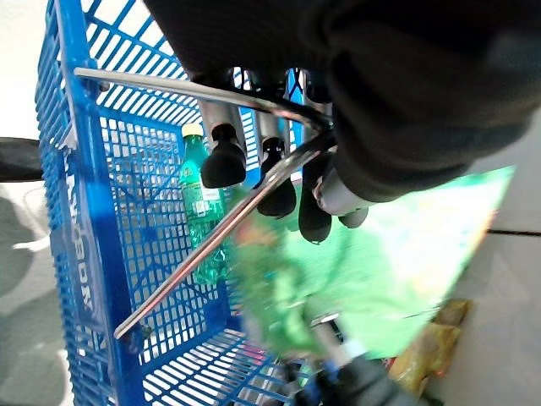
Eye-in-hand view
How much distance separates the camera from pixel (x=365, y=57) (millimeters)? 51 mm
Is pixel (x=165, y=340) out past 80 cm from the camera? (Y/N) N
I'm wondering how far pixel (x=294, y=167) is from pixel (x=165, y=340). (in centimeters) 36.3 cm
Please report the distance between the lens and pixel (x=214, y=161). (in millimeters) 117 mm
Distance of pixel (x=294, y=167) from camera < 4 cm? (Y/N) N
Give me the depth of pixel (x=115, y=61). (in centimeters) 27.9 cm
